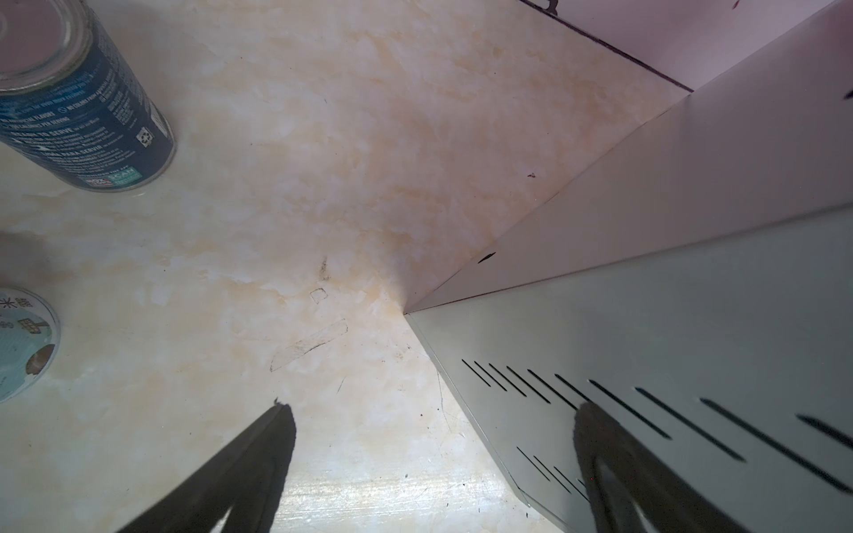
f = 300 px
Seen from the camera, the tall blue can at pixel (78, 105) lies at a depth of 6.7 inches.
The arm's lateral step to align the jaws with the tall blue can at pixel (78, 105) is 7.8 inches left.
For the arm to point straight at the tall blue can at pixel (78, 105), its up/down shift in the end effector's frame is 3.2 inches up.
